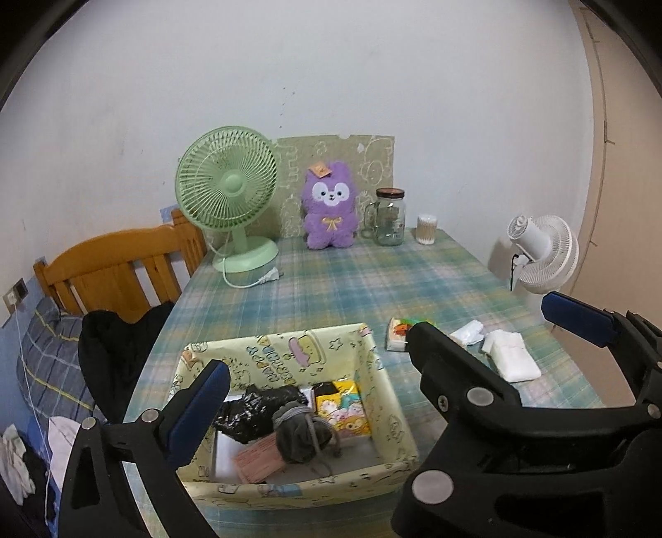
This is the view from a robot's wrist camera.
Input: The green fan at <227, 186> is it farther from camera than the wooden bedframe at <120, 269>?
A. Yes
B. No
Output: B.
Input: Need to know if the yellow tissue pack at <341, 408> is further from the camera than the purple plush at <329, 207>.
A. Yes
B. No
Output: B.
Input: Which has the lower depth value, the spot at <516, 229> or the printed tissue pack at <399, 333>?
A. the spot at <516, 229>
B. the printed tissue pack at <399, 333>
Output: B.
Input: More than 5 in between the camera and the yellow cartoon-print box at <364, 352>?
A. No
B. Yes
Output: B.
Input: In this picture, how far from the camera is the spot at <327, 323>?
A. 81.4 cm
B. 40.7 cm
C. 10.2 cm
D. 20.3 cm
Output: B.
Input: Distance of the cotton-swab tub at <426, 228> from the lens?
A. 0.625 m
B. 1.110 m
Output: A.
